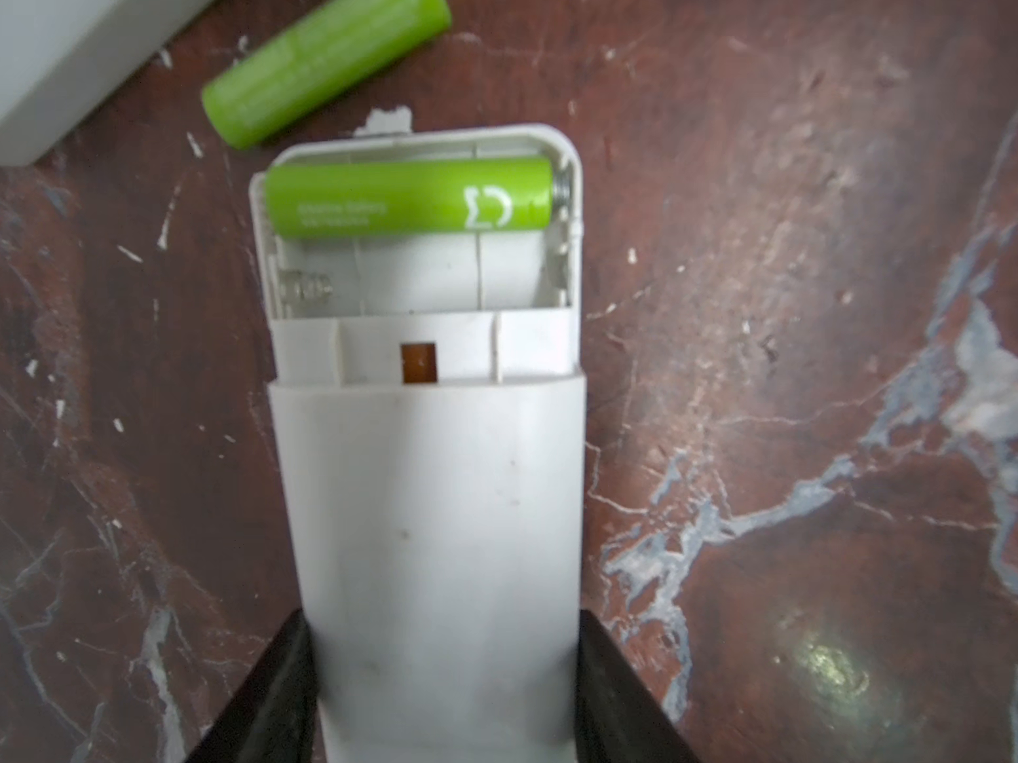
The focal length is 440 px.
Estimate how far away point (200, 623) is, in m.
0.132
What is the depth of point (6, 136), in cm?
7.8
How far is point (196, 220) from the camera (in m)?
0.091
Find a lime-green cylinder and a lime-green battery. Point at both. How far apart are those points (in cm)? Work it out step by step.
Lime-green cylinder: at (363, 28), depth ~ 6.7 cm
Lime-green battery: at (411, 197), depth ~ 6.5 cm
Offset across the image ~ 2.6 cm
Depth offset = 6.7 - 6.5 = 0.2 cm
Straight-line distance = sqrt(offset across the image**2 + depth offset**2) = sqrt(2.6**2 + 0.2**2) = 2.6 cm
